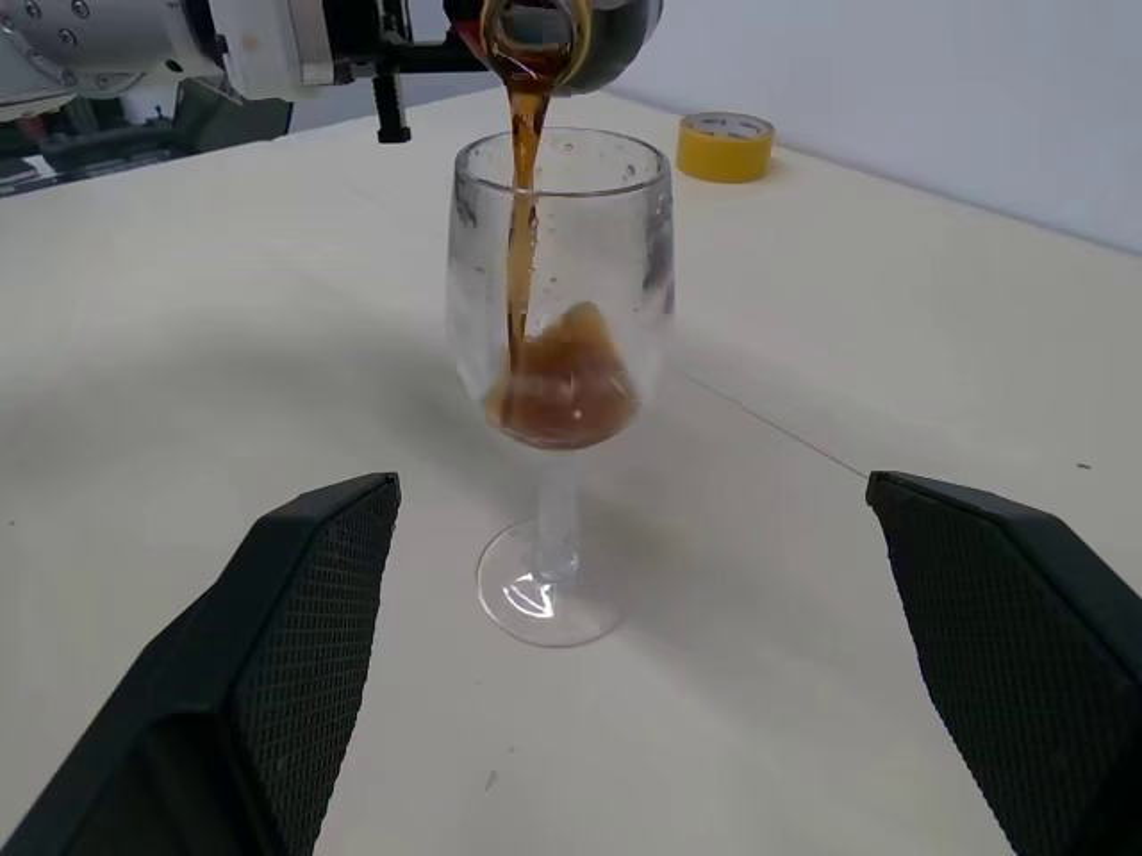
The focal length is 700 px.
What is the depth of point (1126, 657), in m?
0.058
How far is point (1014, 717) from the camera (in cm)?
7.0
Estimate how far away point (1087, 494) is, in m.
0.344
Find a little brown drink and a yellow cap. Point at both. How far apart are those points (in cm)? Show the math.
Little brown drink: at (561, 393), depth ≈ 20.8 cm
Yellow cap: at (723, 147), depth ≈ 64.3 cm
Gap in the image plane ≈ 29.2 cm
Depth gap = 64.3 − 20.8 = 43.5 cm
Straight-line distance = √(gap in the image plane² + depth gap²) = √(29.2² + 43.5²) = 52.4 cm
